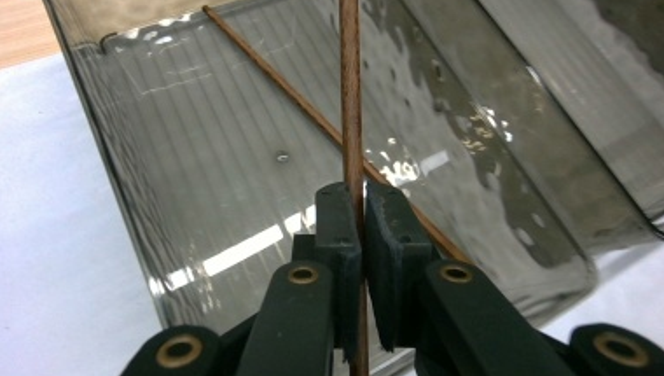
> camera to the point at (93, 4) distance pls
Roughly is fine.
23 cm.
> Length of the straight line joining the point at (152, 65) and the point at (638, 210)? Roughly is fine.
28 cm.
> I'm checking: the point at (640, 104) further than 69 cm from the camera?
No.
> Tell me the distance from the viewpoint to the point at (638, 210). Roughly is fine.
16 cm.
> Which one is more distant from the lens: the point at (41, 235) or the point at (196, 97)?
The point at (196, 97).
> So how far away from us is the point at (152, 65) in this picture? Roughly is fine.
24 cm.
> I'm checking: the point at (147, 331) further than 39 cm from the camera?
No.
